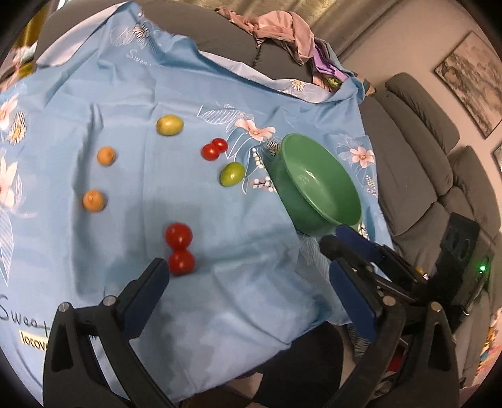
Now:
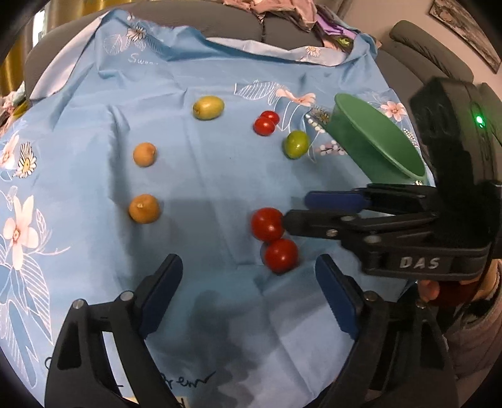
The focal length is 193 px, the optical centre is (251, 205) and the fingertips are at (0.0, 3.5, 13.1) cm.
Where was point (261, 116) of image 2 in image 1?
[211, 142]
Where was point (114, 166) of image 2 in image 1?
[80, 160]
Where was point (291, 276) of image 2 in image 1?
[183, 280]
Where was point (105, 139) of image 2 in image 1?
[80, 136]
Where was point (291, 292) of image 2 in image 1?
[176, 291]
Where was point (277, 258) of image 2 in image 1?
[176, 263]
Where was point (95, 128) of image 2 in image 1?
[76, 122]
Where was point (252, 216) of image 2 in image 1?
[167, 227]
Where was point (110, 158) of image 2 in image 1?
[79, 153]
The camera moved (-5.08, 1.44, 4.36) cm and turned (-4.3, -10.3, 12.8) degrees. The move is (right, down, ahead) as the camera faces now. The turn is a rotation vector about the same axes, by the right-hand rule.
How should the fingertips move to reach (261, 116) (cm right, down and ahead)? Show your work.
Match in image 1: (211, 142)
Lens distortion: too large to triangulate
Depth ≈ 25.8 cm
Right of the camera ≈ 1.3 cm
Down from the camera ≈ -12.8 cm
From the fingertips = (right, down, depth) - fingertips = (1.3, -12.8, 25.8) - (0.0, 3.5, 13.1) = (1.3, -16.3, 12.7) cm
Would closing now pinch that exact spot? no
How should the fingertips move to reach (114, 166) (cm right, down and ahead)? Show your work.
Match in image 1: (80, 160)
Lens distortion: too large to triangulate
Depth ≈ 14.6 cm
Right of the camera ≈ -13.1 cm
Down from the camera ≈ -3.7 cm
From the fingertips = (right, down, depth) - fingertips = (-13.1, -3.7, 14.6) - (0.0, 3.5, 13.1) = (-13.1, -7.2, 1.5) cm
Would closing now pinch that exact spot? no
